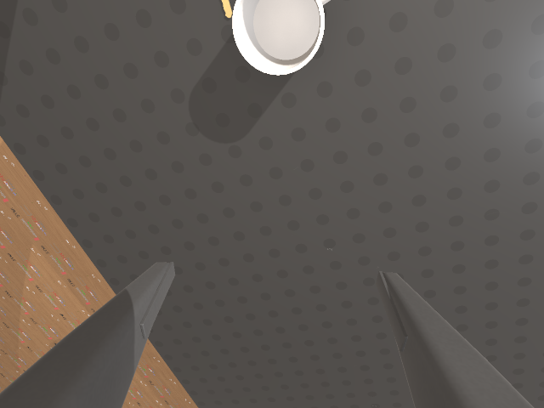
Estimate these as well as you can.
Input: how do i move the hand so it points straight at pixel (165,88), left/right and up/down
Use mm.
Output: Needs 128 mm to the left and 10 mm up to point at pixel (165,88).
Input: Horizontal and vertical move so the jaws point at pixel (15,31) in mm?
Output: Just 283 mm to the left and 66 mm up.
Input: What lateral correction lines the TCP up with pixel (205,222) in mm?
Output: It's 102 mm to the left.
